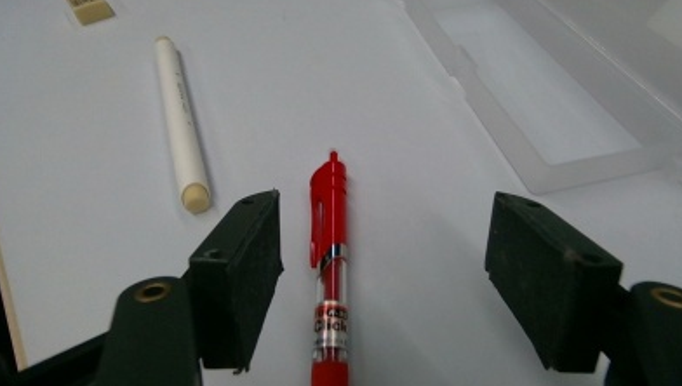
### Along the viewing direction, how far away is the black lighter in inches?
Can't see any black lighter.

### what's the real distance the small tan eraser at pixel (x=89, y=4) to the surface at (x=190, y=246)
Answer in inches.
9.2

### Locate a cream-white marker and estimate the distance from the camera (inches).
(x=180, y=126), 7.6 in

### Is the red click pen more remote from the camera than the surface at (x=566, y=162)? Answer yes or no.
No.

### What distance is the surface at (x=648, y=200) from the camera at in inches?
6.4

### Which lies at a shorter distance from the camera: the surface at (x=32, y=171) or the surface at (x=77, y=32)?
surface at (x=32, y=171)

